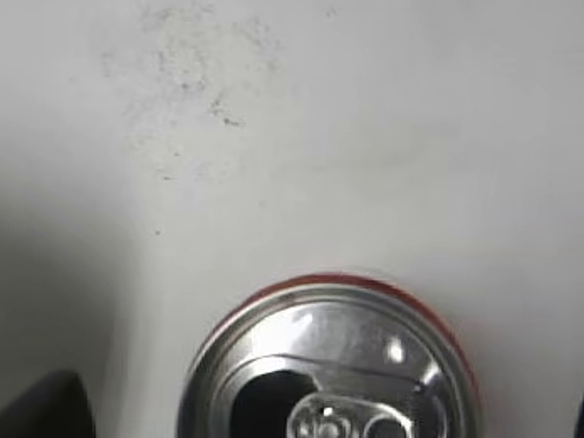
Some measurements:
How far off is the spot at (x=349, y=185) from whoever took this picture? 11.1 in
Estimate how far the spot at (x=76, y=437) lies from the spot at (x=349, y=185) in the physical scene. 7.1 in
is the spot at (x=76, y=437) behind the spot at (x=370, y=141) depth-wise
Yes or no? No
Is the distance from the camera to the spot at (x=178, y=306) smaller than the distance from the camera to the spot at (x=400, y=411)? Yes or no? No
